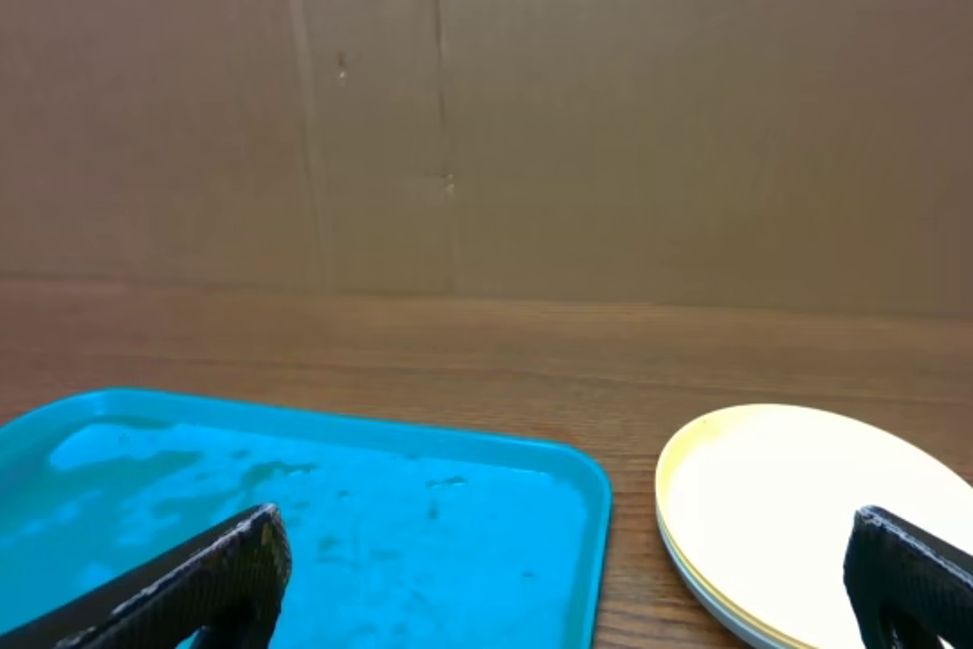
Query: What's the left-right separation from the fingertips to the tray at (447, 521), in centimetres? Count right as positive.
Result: -6.9
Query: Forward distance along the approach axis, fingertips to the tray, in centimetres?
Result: 18.8
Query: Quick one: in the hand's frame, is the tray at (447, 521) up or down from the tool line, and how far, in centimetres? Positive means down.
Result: 17.5
